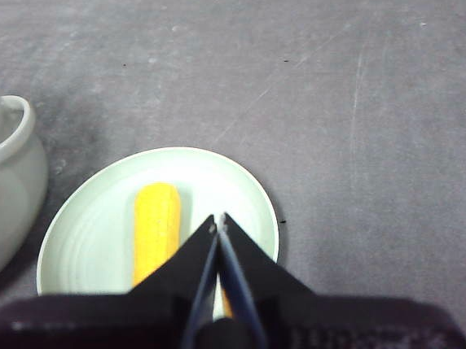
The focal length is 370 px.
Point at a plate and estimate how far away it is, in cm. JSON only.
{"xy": [86, 249], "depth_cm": 33.1}
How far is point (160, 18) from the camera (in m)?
0.61
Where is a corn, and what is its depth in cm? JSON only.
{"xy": [157, 202], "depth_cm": 31.4}
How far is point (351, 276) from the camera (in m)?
0.30
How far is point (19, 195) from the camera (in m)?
0.31
